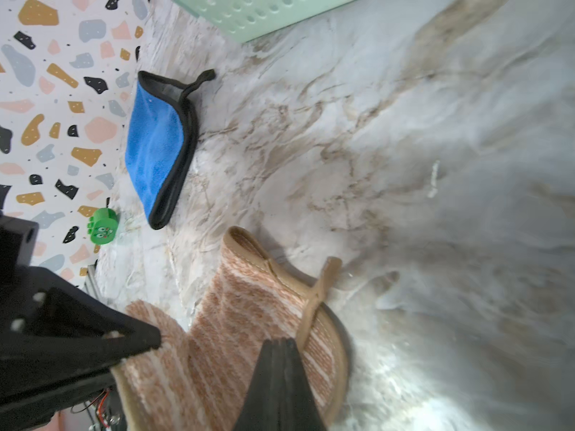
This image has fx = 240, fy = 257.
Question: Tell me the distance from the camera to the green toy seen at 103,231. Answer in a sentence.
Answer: It's 17.8 inches away.

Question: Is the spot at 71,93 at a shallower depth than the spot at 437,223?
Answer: No.

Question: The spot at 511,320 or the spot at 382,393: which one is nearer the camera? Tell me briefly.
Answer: The spot at 511,320, it seems.

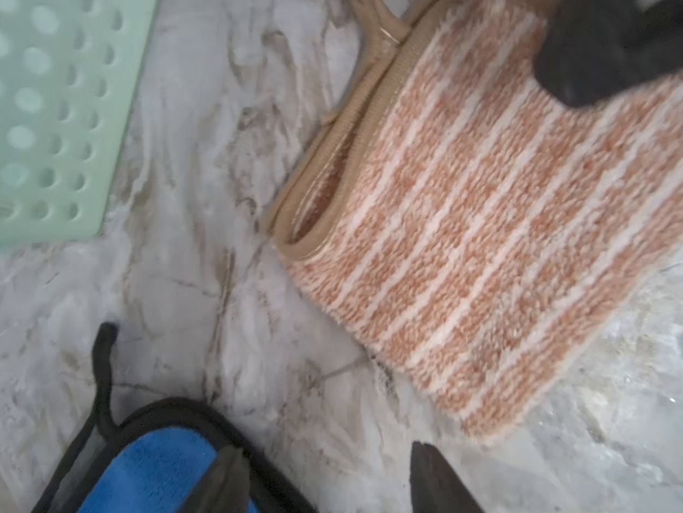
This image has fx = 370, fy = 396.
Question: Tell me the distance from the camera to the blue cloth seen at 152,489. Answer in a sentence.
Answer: It's 7.0 inches away.

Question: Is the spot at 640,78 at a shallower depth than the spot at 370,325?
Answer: Yes.

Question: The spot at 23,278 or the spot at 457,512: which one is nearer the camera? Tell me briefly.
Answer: The spot at 457,512, it seems.

